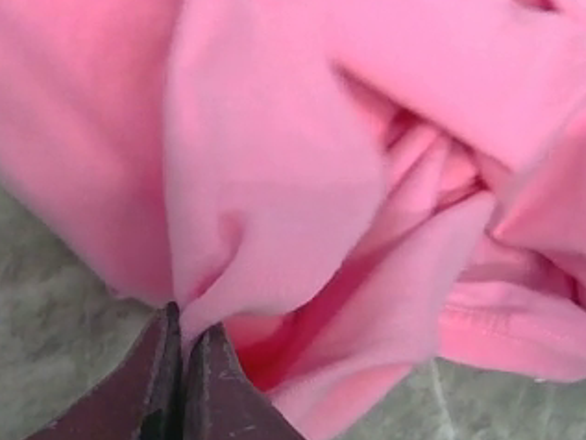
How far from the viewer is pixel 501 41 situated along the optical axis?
0.29 meters

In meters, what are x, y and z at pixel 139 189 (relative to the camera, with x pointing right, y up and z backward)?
(-0.049, 0.010, -0.225)

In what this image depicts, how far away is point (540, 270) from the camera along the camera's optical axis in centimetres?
32.4

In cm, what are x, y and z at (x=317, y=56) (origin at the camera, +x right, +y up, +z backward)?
(0.7, 5.3, -23.9)

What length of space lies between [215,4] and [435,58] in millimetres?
99

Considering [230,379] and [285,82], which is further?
[285,82]

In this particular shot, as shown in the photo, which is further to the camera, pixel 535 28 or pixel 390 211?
pixel 535 28

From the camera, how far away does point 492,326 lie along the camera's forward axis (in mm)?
309

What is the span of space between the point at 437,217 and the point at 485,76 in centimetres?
6.0

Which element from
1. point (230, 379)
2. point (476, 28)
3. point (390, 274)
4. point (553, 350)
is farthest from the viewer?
point (553, 350)

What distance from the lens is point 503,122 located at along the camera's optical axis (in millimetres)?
285

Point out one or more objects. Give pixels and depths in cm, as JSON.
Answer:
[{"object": "pink shirt", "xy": [372, 73], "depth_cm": 26.1}]

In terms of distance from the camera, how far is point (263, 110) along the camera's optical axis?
0.699 ft

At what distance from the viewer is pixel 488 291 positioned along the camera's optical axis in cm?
30.8

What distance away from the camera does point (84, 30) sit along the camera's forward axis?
0.716 ft

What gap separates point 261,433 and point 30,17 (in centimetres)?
16.8

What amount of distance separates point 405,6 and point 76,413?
0.22 m

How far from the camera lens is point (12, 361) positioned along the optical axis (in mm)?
221
